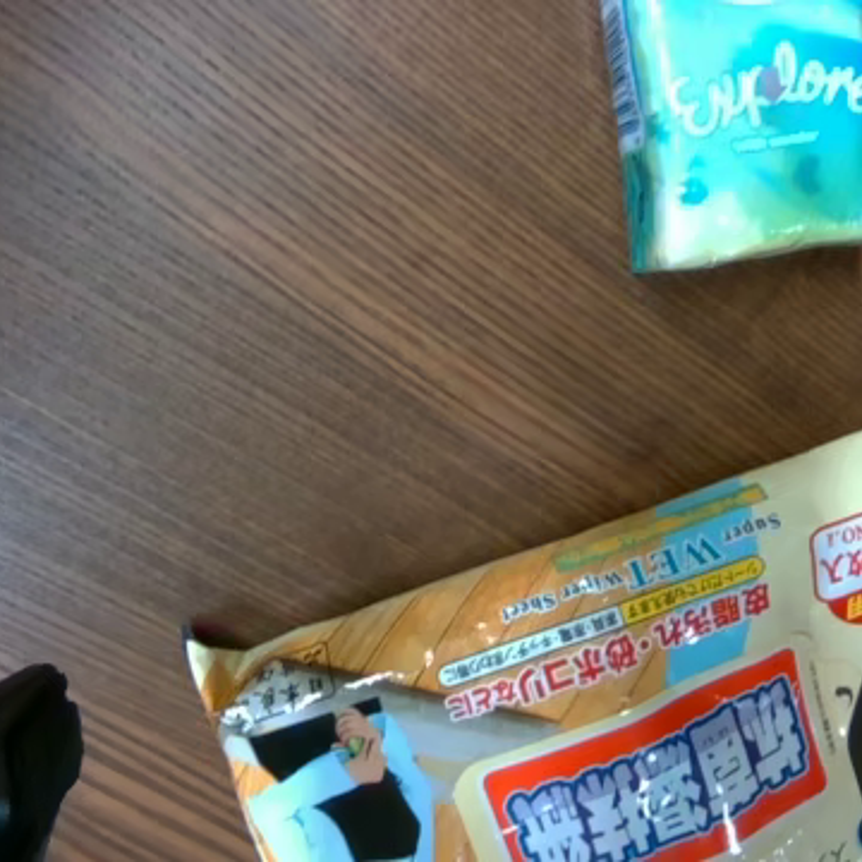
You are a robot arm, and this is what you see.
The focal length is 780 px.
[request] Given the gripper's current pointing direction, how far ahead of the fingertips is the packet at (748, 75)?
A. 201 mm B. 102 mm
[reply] B.
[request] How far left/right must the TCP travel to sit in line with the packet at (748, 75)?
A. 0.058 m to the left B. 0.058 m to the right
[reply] B.
